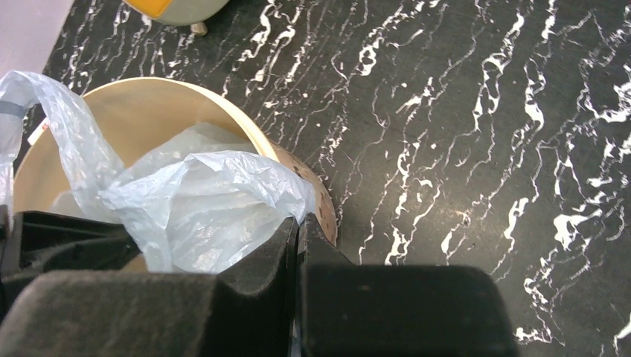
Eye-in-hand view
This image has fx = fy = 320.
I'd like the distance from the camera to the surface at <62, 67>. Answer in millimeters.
Approximately 583 millimeters

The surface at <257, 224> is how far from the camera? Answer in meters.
Approximately 0.171 meters

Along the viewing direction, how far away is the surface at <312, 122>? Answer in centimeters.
Approximately 45.4 centimeters

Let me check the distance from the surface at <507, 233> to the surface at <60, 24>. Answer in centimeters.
Approximately 81.7 centimeters

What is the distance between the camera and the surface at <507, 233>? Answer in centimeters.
Approximately 38.0 centimeters

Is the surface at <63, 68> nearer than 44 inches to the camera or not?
Yep

